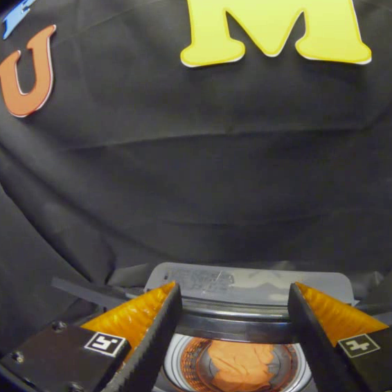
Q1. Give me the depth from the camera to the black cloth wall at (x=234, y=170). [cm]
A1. 51.8 cm

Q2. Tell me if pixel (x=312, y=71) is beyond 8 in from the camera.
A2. yes

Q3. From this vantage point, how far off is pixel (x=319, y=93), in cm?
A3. 34.3 cm

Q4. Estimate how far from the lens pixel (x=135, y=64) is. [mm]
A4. 375 mm

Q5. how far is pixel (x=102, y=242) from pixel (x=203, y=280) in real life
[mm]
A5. 712 mm

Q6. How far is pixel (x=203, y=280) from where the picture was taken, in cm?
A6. 32.7 cm

